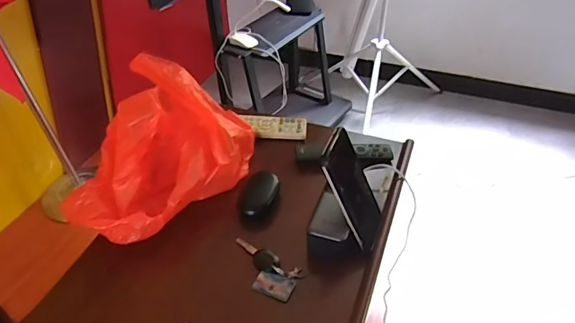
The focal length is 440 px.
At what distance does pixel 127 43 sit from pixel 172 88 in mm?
1264

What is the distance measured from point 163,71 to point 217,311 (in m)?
0.390

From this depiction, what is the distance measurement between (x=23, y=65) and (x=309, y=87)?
129.5 centimetres

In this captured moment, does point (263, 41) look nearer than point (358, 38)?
Yes

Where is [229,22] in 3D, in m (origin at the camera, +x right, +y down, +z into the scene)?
(-0.338, -0.815, 2.576)

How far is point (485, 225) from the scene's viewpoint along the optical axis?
70.79 inches

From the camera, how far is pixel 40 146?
158.5 cm

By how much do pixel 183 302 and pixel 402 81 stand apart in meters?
2.083

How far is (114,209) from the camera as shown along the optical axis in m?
0.600

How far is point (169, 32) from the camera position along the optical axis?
1.803 meters

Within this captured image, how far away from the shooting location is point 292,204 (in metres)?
0.666

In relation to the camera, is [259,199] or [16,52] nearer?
[259,199]

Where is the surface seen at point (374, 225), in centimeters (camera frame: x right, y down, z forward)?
(12.3, 9.1, 62.1)

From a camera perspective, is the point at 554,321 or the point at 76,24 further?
the point at 76,24

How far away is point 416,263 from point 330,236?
1343 mm

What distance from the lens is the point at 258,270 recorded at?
0.579 meters

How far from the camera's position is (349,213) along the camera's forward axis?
558 mm

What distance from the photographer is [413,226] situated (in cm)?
185.4

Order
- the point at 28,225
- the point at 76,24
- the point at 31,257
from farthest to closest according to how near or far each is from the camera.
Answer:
the point at 76,24 → the point at 28,225 → the point at 31,257

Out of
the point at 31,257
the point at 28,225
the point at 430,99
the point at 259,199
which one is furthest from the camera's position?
the point at 430,99

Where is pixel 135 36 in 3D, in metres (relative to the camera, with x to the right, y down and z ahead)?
(-0.622, -0.509, 1.797)

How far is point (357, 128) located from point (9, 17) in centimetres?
160.3

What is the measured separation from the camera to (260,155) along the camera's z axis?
0.764 metres
